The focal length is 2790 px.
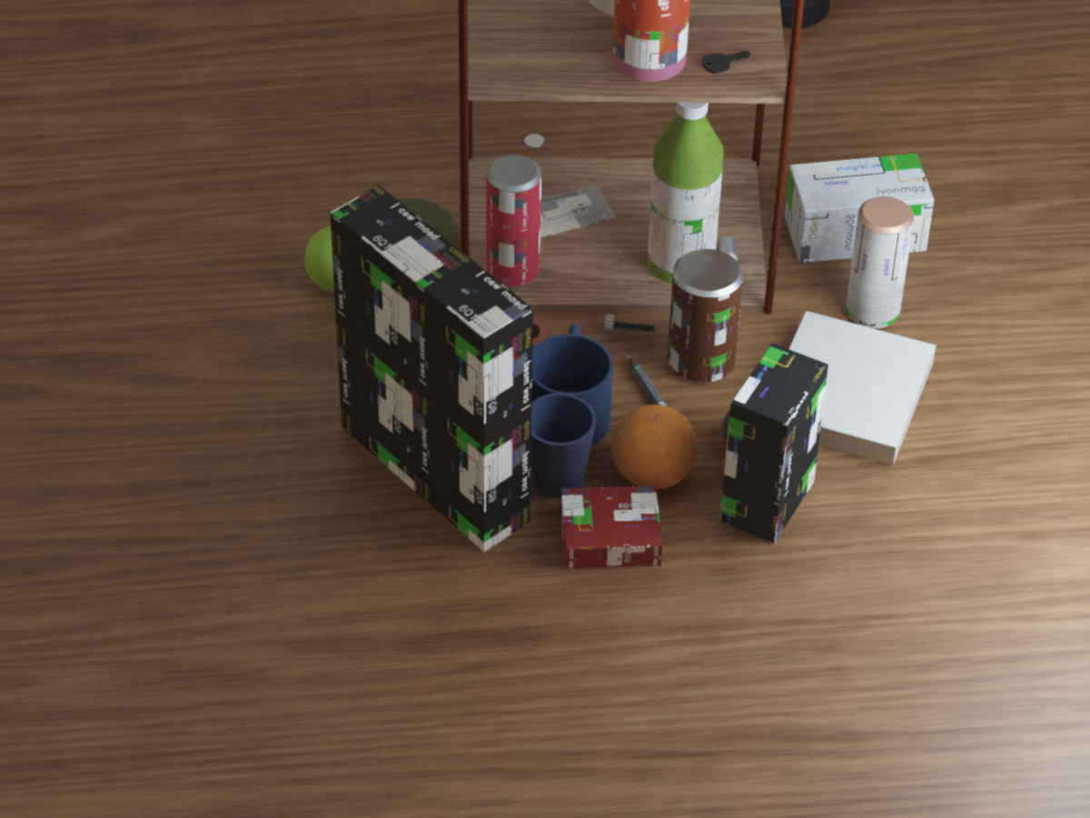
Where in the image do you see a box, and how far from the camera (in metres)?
(865,384), 2.645 metres

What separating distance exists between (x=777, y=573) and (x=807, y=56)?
738 millimetres

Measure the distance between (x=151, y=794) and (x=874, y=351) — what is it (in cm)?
82.2

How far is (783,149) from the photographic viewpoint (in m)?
2.591

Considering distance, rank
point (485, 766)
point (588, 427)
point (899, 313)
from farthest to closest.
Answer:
point (899, 313), point (588, 427), point (485, 766)

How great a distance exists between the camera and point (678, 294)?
8.559 ft

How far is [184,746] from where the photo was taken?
2.370 metres

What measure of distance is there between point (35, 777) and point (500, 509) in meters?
0.473

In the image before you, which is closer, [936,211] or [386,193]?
[386,193]

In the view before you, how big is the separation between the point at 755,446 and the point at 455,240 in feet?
1.589

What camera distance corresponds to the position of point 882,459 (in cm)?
260.6

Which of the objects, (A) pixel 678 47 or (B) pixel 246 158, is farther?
(B) pixel 246 158

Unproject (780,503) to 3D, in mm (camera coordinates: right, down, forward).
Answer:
(212, 85, 2503)

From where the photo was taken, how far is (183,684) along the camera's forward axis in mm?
2416

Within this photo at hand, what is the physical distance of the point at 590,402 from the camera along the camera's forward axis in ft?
8.442

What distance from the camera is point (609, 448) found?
8.585 feet

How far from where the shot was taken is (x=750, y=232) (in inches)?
110.91

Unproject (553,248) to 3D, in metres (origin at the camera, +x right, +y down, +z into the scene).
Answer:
(0.009, -0.161, 2.796)
